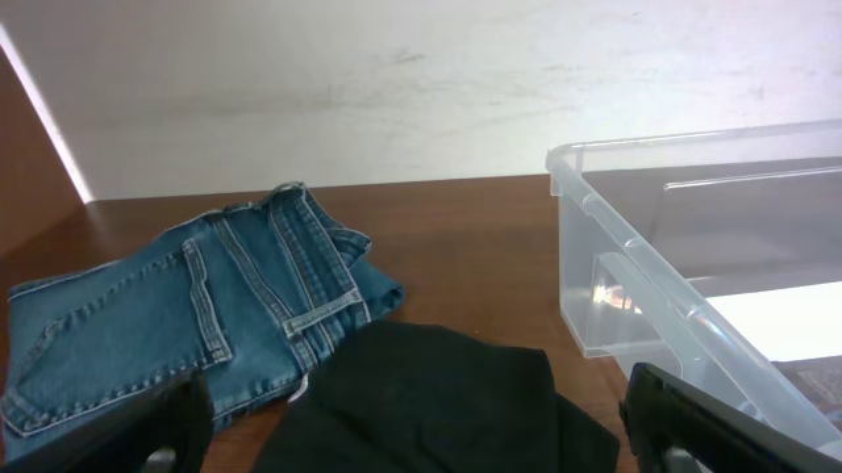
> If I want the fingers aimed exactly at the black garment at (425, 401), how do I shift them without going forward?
About 0.2 centimetres right and 12.5 centimetres down.
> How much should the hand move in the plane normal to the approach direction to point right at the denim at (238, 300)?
It's 14.4 centimetres left and 11.9 centimetres down in the gripper's frame.
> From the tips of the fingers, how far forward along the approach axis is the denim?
20.7 centimetres along the approach axis.
